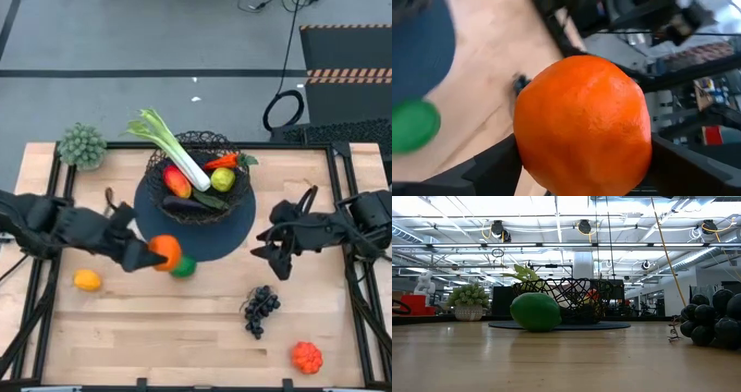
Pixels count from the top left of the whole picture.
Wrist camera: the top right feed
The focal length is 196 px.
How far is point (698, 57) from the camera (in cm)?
426.4
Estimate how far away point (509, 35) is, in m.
0.492
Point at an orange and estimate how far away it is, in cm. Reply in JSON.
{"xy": [582, 130], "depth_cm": 7.7}
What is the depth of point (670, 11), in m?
0.236
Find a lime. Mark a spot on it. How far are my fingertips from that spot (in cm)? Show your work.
Where the fingertips would meet: at (582, 144), depth ≈ 11.0 cm
Lime: at (406, 125), depth ≈ 24.2 cm
Ahead = object depth - fingertip depth = 24.2 - 11.0 = 13.2 cm
Right of the fingertips ≈ -20.7 cm
Down from the fingertips ≈ 0.0 cm
Distance = sqrt(ahead^2 + right^2 + down^2) = sqrt(13.2^2 + (-20.7)^2 + 0.0^2) = 24.6 cm
